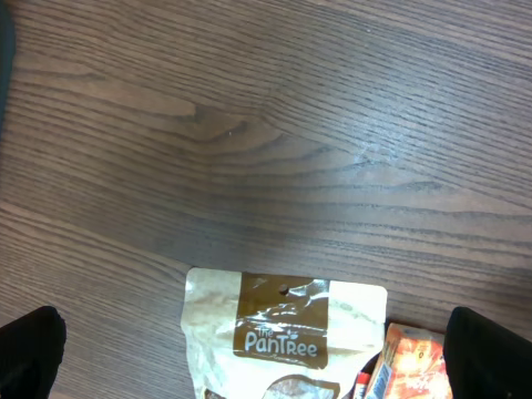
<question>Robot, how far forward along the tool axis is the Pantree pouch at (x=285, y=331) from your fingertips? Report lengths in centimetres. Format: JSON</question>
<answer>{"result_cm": 12.9}</answer>
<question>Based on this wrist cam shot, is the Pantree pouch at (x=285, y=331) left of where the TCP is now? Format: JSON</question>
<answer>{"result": false}</answer>
